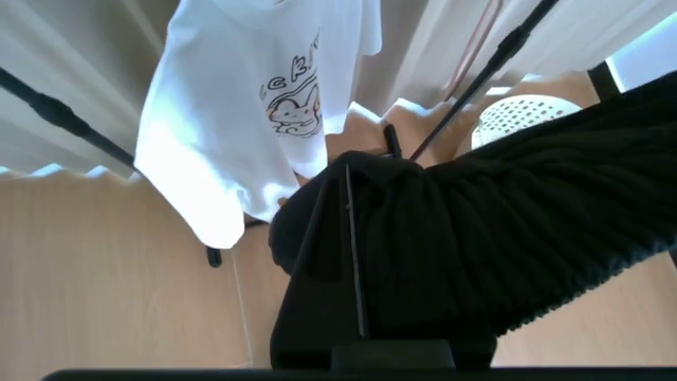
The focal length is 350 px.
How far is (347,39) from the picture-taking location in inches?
26.77

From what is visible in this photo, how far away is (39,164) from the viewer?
1168 mm

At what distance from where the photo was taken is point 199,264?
1.260m

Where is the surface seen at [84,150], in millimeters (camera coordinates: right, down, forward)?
(-822, -126, 1116)

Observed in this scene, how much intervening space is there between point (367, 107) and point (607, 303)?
117.3 centimetres

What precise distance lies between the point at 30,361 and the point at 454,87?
1768 millimetres

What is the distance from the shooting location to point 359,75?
1.177 m

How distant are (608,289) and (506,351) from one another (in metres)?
0.488

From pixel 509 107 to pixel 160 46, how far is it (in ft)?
3.555

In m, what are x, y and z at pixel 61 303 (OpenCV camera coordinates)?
(-0.960, 0.396, 1.197)

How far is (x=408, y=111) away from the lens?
145.6cm

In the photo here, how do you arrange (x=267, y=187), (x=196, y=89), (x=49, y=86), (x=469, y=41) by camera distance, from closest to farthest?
(x=196, y=89)
(x=267, y=187)
(x=49, y=86)
(x=469, y=41)

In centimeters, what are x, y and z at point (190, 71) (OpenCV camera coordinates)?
(-12.9, -10.4, 30.5)

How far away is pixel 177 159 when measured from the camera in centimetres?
35.3

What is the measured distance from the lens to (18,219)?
49.86 inches

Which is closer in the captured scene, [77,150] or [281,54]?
[281,54]

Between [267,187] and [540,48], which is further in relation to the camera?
[540,48]

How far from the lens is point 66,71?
0.736 metres

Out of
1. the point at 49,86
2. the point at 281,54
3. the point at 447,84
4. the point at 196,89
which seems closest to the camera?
the point at 196,89

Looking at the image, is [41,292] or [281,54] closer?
[281,54]

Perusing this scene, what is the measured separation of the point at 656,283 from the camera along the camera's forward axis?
1343 millimetres

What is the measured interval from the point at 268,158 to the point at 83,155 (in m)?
0.938

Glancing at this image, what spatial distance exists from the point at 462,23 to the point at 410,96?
1.360 feet
